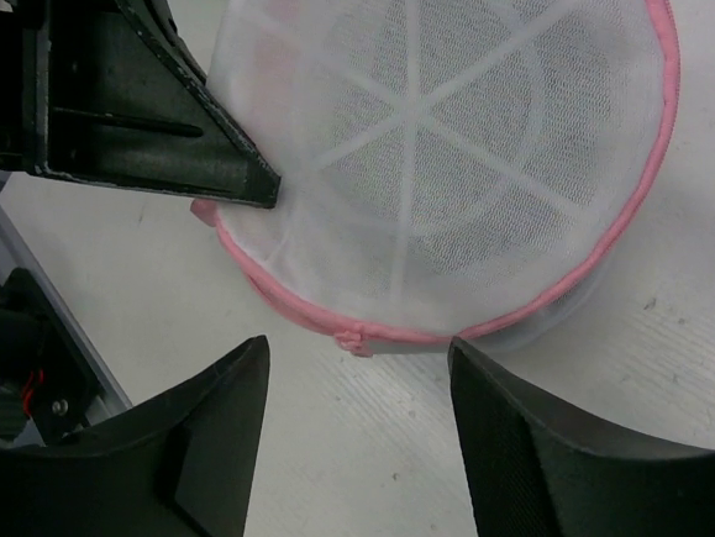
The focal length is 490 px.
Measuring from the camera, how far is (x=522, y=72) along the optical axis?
153mm

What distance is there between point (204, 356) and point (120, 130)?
0.221m

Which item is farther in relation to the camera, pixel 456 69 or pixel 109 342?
pixel 109 342

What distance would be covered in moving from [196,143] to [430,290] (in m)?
0.100

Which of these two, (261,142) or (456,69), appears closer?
(456,69)

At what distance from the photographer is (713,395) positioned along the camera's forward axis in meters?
0.210

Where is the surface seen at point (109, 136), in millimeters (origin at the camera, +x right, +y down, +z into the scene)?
(-91, -48, 178)

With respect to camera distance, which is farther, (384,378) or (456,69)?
(384,378)

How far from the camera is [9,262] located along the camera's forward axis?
0.532 m

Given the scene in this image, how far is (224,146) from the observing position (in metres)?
0.178

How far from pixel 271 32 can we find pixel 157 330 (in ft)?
0.963

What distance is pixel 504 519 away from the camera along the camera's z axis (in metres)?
0.091

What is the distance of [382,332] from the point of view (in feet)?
0.566

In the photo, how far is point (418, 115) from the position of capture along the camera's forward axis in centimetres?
16.1

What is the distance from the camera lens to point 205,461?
0.090 meters

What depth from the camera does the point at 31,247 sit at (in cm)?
52.7

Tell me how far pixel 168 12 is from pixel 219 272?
8.34 inches

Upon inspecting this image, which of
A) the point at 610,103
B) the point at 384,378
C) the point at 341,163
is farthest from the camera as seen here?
the point at 384,378

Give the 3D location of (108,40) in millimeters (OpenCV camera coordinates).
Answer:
(-87, -80, 170)

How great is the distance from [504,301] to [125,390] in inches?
13.80

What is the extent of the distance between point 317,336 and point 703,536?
0.282 meters

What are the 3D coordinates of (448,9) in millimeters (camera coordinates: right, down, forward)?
(29, -83, 156)

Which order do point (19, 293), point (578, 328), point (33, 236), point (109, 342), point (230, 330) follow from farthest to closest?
point (33, 236), point (19, 293), point (109, 342), point (230, 330), point (578, 328)
